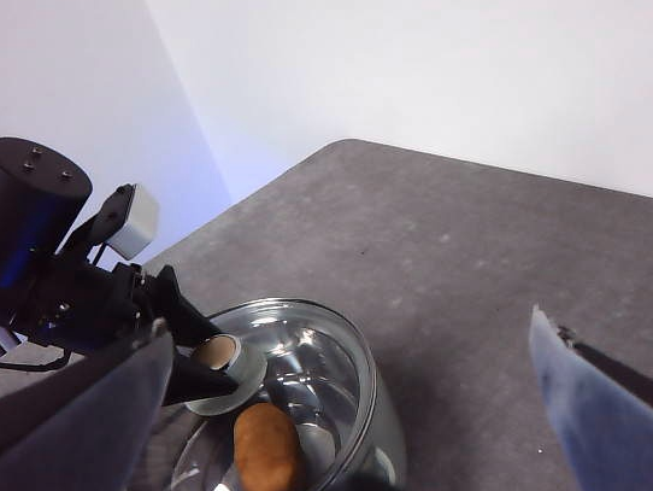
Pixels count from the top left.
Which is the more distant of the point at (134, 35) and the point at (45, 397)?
Looking at the point at (134, 35) and the point at (45, 397), the one further back is the point at (134, 35).
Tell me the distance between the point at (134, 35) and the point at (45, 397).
The vector from the point at (134, 35) to the point at (45, 397) has a length of 150.9 centimeters.
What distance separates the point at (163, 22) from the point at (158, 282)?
distance from the point at (163, 22) to the point at (158, 282) is roughly 118.5 centimeters
